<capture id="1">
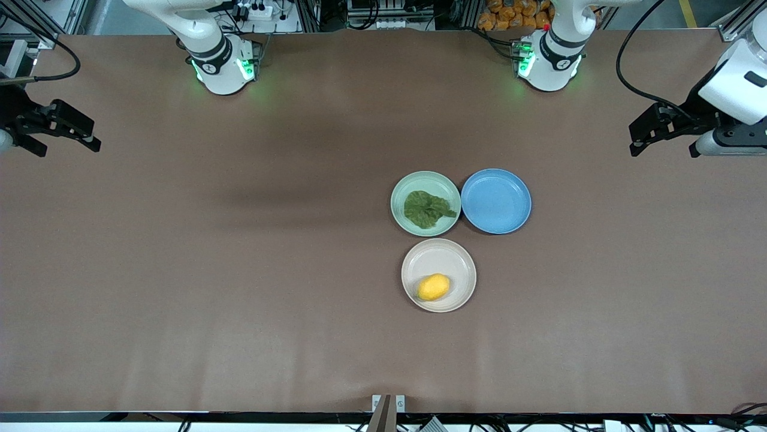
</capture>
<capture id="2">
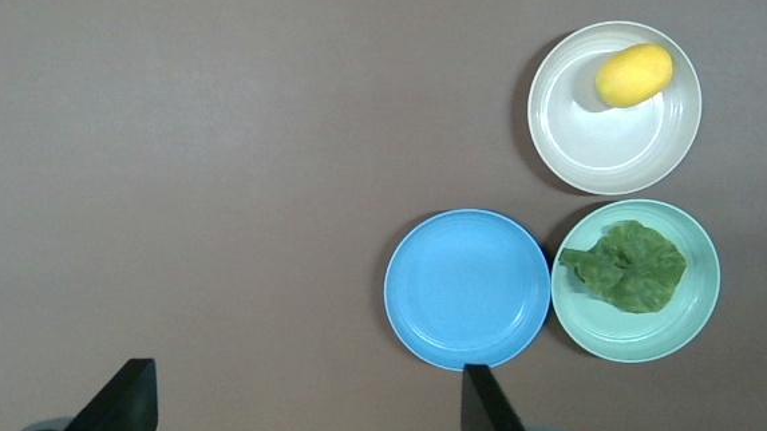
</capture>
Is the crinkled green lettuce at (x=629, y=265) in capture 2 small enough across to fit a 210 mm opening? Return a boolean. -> True
